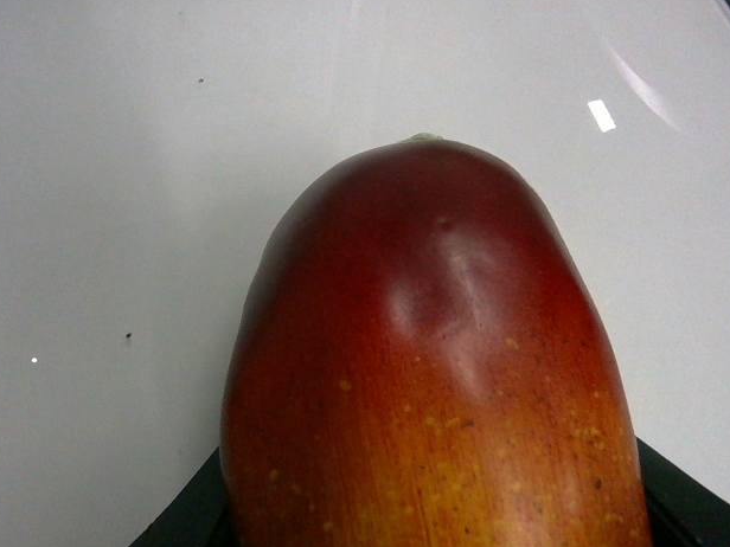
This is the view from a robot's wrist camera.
So is point <308, 301> further from the camera than 15cm, would you say?
A: Yes
B: No
B: No

Under 3.8cm from the camera, point <280, 276>?
A: Yes
B: No
B: No

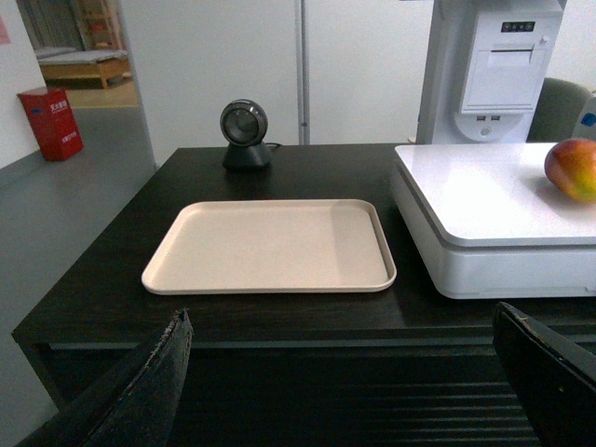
So is point <49, 323> further from the camera than 20cm, would you say?
A: No
B: Yes
B: Yes

Under 30cm from the camera, point <159, 224>?
A: No
B: Yes
A: No

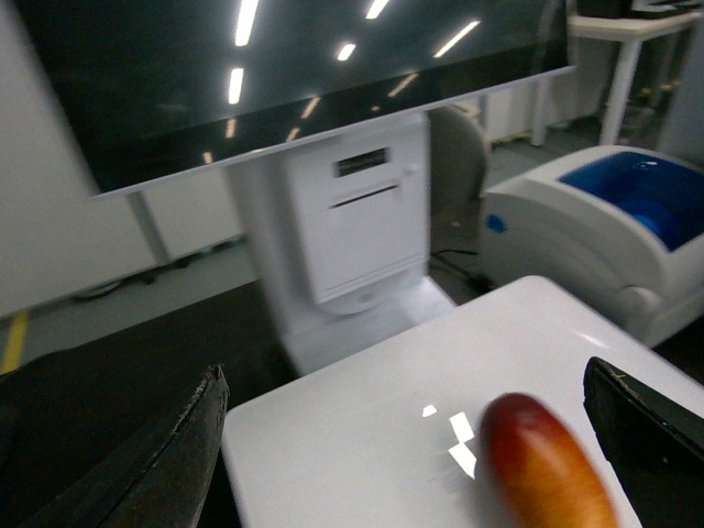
So is point <173, 408> further from the camera than 20cm, would you say?
A: Yes
B: No
B: No

Under 60cm from the camera, point <244, 442>?
A: Yes
B: No
A: Yes

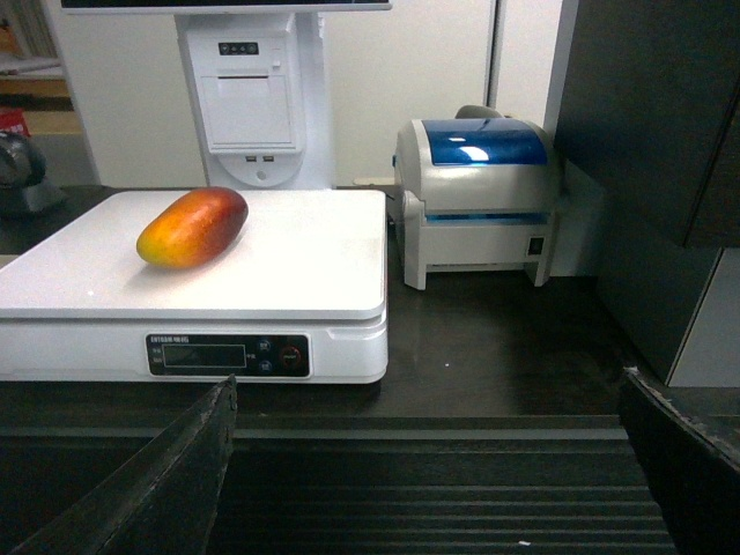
So is point <260, 135> further from the camera than 26cm, would you say?
A: No
B: Yes
B: Yes

Under 100cm from the camera, point <474, 228>?
A: Yes
B: No
A: Yes

